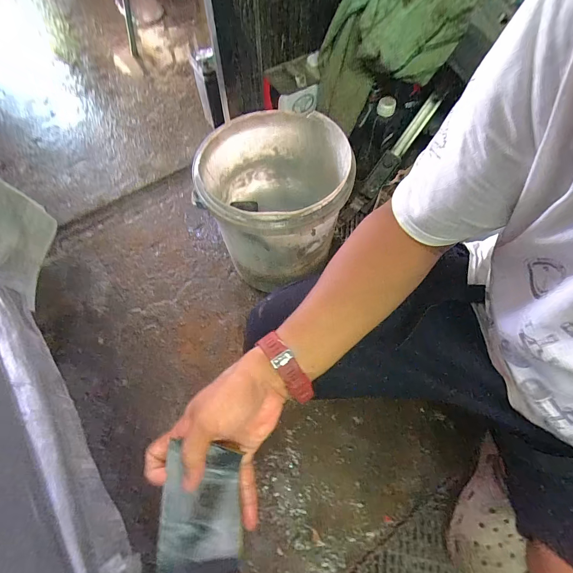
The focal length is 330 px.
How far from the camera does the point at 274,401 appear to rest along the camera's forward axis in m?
0.320

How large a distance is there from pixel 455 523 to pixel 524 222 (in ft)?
1.841

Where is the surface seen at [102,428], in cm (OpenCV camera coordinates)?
(-37.4, 28.9, 66.3)

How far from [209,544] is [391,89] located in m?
0.838

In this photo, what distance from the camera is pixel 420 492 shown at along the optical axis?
0.614 m

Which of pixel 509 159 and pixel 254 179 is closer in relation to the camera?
pixel 509 159

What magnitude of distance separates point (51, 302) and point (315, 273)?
2.024ft

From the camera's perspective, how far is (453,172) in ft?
0.876

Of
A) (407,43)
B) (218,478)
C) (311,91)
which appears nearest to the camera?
(218,478)

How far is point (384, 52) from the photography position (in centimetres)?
64.7

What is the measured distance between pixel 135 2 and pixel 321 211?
1.117m

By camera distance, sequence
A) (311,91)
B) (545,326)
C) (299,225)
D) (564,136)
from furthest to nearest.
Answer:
(311,91) > (299,225) > (545,326) > (564,136)

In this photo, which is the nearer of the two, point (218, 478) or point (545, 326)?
point (545, 326)

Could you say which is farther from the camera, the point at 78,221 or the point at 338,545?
the point at 78,221

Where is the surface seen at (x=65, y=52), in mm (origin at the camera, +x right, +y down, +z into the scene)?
(-694, -737, 1024)

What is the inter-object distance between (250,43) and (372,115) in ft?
1.015

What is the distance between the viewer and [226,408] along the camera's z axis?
28.8cm

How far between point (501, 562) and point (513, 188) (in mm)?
615

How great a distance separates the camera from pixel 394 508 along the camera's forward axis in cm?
60.6

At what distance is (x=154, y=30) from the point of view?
1.019 metres

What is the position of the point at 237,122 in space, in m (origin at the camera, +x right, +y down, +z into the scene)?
(-0.092, -0.309, 0.613)

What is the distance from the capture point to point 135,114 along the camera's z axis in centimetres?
99.5

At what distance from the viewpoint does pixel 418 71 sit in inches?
24.85
